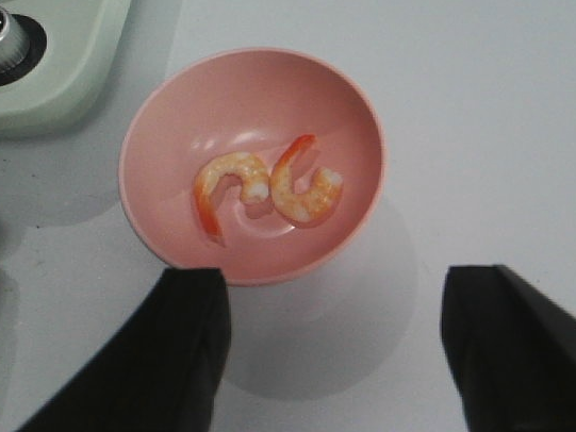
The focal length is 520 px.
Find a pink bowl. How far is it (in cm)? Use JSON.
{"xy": [245, 99], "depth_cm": 31.2}
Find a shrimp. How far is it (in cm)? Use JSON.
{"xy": [303, 208], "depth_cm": 30.2}
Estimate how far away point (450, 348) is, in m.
0.105
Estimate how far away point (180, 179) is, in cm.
30.2
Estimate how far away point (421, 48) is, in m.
0.373
